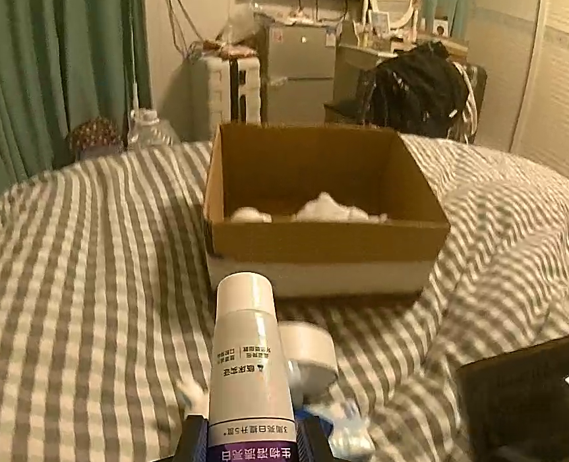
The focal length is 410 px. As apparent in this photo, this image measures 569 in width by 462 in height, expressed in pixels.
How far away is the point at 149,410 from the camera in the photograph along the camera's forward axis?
9.37 inches

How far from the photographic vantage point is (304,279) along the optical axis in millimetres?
361

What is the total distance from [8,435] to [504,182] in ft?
2.160

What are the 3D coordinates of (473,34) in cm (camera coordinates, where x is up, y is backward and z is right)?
(154.8, -256.2, 139.8)

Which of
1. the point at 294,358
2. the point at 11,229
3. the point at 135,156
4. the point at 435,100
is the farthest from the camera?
the point at 435,100

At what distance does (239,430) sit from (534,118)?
287.8 centimetres

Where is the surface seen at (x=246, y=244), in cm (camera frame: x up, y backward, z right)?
(-1.1, -33.2, -3.1)

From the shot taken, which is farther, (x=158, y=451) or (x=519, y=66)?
(x=519, y=66)

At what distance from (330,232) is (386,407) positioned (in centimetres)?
15.0

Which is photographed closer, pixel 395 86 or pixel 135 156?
pixel 135 156

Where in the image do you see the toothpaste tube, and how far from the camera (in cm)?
[247, 401], 10.4 cm

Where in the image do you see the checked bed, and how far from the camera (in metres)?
[56, 284], 0.277 metres

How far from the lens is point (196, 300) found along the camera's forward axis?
36.5 centimetres

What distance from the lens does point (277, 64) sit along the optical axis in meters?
1.939

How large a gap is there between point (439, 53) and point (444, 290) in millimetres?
1470

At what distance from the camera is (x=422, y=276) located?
15.01 inches

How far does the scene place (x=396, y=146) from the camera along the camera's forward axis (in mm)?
470

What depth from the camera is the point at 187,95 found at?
220.1cm

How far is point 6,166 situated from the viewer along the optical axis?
183.4 centimetres
